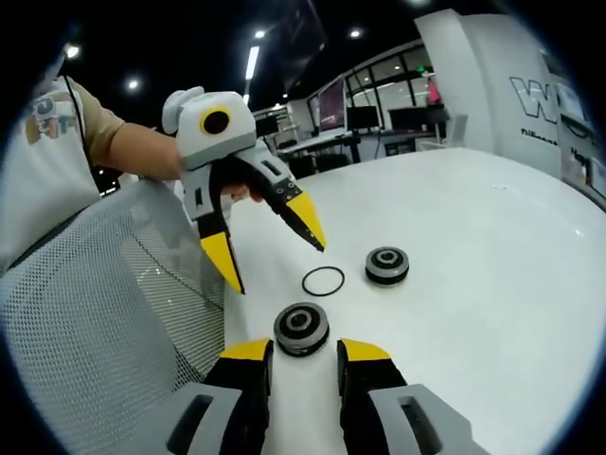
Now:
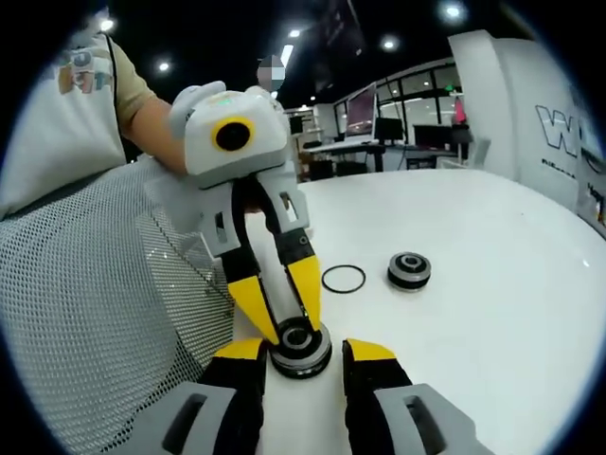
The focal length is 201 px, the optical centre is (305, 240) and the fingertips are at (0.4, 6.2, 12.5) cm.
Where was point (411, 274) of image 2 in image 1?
[388, 270]
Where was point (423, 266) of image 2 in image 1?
[400, 260]
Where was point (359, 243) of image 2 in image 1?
[338, 242]
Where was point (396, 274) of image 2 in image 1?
[373, 272]
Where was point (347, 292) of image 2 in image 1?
[328, 294]
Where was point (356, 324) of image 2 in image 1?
[340, 324]
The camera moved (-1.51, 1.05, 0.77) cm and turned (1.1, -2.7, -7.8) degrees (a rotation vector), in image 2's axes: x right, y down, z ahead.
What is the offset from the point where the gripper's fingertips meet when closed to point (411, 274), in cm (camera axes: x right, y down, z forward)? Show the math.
In image 1: (388, 270)
Lens distortion: too large to triangulate
Estimated depth ≈ 15.3 cm
Right of the camera ≈ 9.1 cm
Down from the camera ≈ 2.9 cm
From the fingertips = (right, down, depth) − fingertips = (9.1, 2.9, 15.3) − (0.4, 6.2, 12.5) = (8.7, -3.3, 2.8) cm
Would the fingertips close on that exact spot? no
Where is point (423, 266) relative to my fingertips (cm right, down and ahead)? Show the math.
In image 1: (400, 260)
Lens distortion: too large to triangulate
Estimated depth ≈ 15.7 cm
Right of the camera ≈ 10.6 cm
Down from the camera ≈ 2.4 cm
From the fingertips = (right, down, depth) − fingertips = (10.6, 2.4, 15.7) − (0.4, 6.2, 12.5) = (10.2, -3.8, 3.2) cm
Would the fingertips close on that exact spot? no
